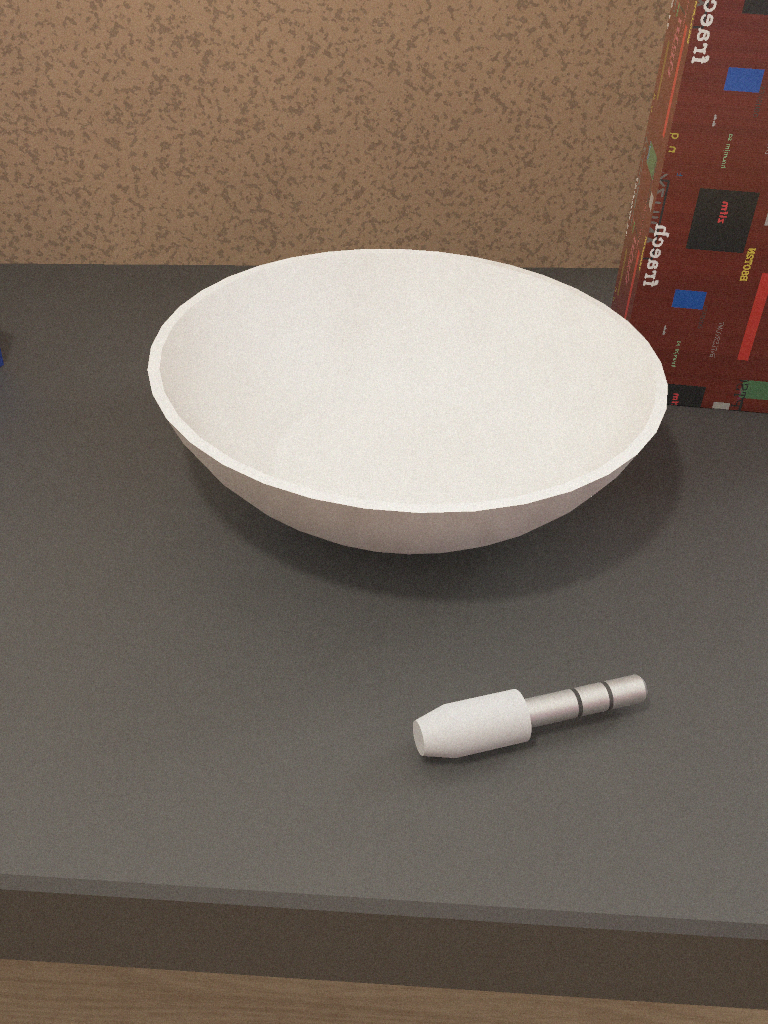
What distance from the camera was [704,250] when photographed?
30.3cm

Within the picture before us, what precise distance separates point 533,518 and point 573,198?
210 millimetres

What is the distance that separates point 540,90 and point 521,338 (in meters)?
0.114

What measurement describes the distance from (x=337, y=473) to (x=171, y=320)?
0.063 meters

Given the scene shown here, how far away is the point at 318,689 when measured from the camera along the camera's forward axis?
9.16 inches

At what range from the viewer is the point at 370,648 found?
0.799 feet

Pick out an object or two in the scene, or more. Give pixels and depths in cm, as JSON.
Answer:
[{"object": "plug", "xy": [515, 716], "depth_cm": 21.5}]

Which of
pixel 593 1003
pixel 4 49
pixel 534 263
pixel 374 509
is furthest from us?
pixel 593 1003

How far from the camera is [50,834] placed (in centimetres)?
20.0

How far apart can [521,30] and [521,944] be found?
11.91 inches

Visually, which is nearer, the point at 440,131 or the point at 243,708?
the point at 243,708

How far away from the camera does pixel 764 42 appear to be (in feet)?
0.877

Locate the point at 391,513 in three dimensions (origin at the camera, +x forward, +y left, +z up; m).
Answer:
(0.222, -0.002, 0.000)

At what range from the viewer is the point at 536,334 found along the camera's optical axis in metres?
0.317

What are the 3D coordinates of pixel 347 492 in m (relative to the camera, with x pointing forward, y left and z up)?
(0.285, 0.010, 0.005)

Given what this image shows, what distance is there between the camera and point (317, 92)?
0.368m

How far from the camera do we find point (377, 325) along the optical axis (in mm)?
329

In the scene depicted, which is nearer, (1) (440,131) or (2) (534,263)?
(1) (440,131)
